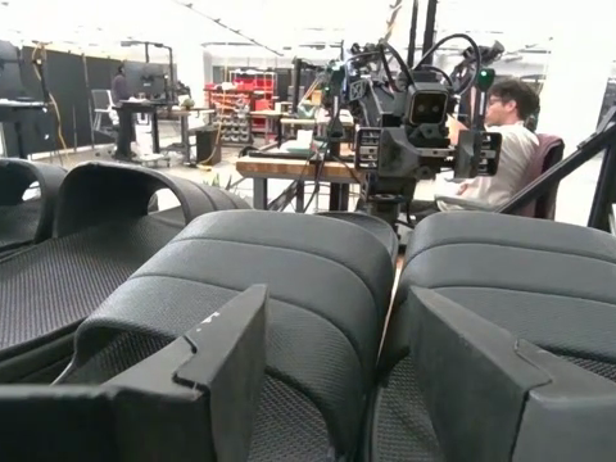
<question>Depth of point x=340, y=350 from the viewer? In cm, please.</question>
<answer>Approx. 11.8 centimeters.</answer>
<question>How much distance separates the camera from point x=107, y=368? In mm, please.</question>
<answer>Approx. 122 millimeters.</answer>
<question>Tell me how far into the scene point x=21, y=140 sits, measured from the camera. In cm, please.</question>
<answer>Approx. 424.8 centimeters.</answer>
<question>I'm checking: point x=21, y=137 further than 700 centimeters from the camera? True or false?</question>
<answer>False.</answer>
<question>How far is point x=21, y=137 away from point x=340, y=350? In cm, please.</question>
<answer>Approx. 518.8 centimeters.</answer>
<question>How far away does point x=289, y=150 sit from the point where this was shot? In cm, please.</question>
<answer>Approx. 221.7 centimeters.</answer>
